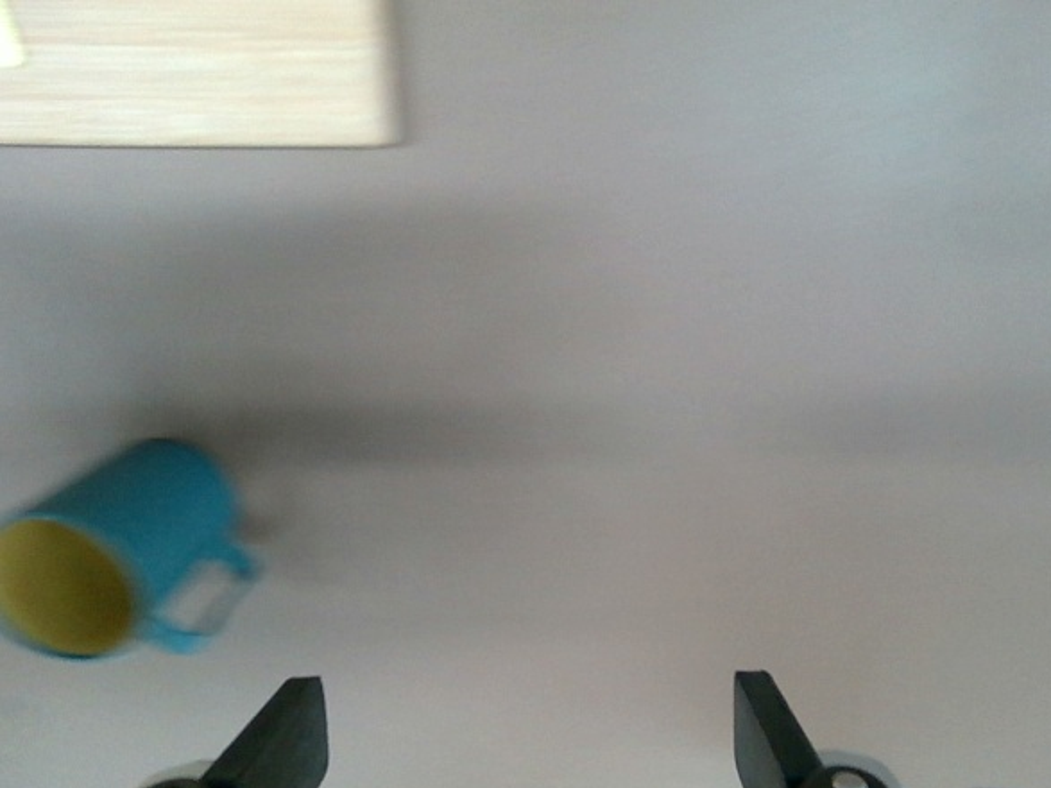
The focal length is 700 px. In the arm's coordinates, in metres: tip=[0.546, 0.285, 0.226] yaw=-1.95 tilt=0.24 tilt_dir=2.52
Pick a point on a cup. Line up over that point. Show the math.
Cup: pixel (61, 545)
Going straight down, the gripper lands at: (576, 399)
Gap right in the image ≈ -0.249 m
Gap up in the image ≈ -0.052 m
Image right, in the arm's axes = (cos(yaw), sin(yaw)) = (cos(-1.95), sin(-1.95)) = (-0.370, -0.929)
Image up, in the arm's axes = (-sin(yaw), cos(yaw)) = (0.929, -0.370)
Move = gap right × image right + gap up × image up = -0.249 × (-0.370, -0.929) + (-0.052) × (0.929, -0.370) = (0.044, 0.251) m
Target = tip + move = (0.546, 0.285) + (0.044, 0.251) = (0.590, 0.536) m
Length of the move = √(0.044² + 0.251²) = 0.255 m
Already lined up (within 0.02 m)? 0.255 ≥ 0.02, so no
